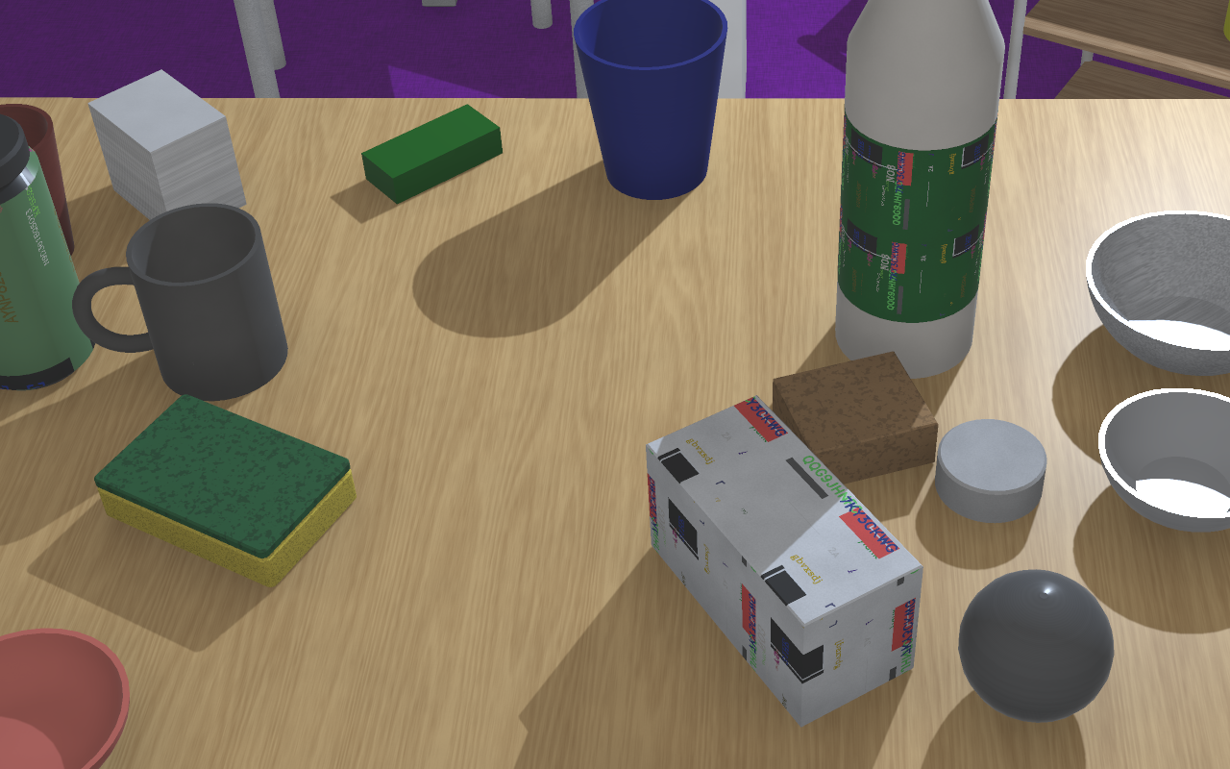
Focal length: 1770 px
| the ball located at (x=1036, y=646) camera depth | 74.7 centimeters |
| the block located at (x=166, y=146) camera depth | 104.7 centimeters |
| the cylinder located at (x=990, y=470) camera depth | 87.4 centimeters |
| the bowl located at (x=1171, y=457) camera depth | 90.0 centimeters |
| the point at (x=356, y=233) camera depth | 108.2 centimeters |
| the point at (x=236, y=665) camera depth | 83.7 centimeters |
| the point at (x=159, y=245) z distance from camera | 97.3 centimeters |
